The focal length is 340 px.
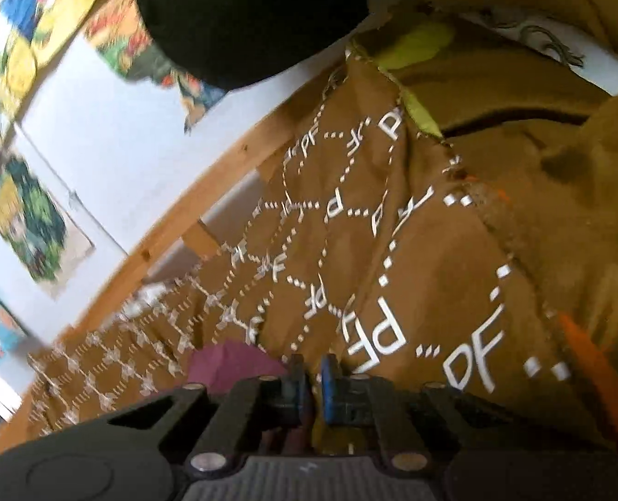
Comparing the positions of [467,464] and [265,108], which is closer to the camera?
[467,464]

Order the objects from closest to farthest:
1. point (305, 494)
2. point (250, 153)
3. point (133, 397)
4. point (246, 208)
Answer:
1. point (305, 494)
2. point (133, 397)
3. point (250, 153)
4. point (246, 208)

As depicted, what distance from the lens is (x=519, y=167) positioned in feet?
0.501

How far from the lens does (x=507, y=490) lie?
0.129ft

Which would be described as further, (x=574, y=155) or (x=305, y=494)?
(x=574, y=155)

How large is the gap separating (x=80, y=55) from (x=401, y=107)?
68.7 centimetres

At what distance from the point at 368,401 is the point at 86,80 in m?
0.771

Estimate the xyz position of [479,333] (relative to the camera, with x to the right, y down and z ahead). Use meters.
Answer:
(0.059, 0.027, 0.105)

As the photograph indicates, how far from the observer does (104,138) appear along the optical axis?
590mm

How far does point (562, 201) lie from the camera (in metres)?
0.118

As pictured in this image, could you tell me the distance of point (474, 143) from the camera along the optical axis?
0.189 m

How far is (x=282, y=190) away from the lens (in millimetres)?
417

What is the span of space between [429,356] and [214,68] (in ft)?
1.043

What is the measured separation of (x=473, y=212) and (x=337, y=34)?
10.03 inches

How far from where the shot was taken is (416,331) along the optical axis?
0.462 ft

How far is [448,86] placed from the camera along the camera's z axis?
22.4 cm

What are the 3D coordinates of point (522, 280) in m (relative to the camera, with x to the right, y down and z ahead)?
(0.068, 0.008, 0.094)

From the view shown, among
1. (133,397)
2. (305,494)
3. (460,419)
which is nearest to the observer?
(305,494)

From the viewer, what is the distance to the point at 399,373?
0.458 feet

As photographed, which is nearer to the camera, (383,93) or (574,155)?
(574,155)

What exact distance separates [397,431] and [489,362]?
0.163 feet

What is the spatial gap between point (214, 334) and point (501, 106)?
1.174 ft

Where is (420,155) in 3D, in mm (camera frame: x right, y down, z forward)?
(68, -60, 199)
